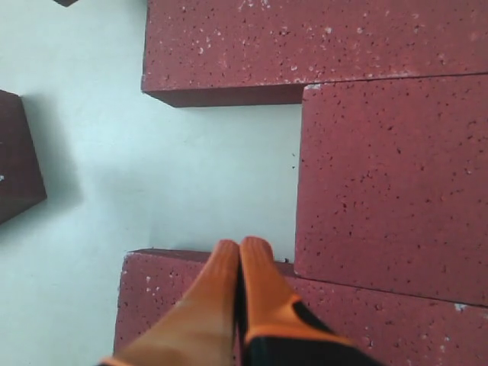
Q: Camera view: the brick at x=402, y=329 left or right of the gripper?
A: Right
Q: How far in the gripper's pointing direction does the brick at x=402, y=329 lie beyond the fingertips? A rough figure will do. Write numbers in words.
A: Fifty-five millimetres
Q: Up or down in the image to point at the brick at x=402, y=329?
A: Down
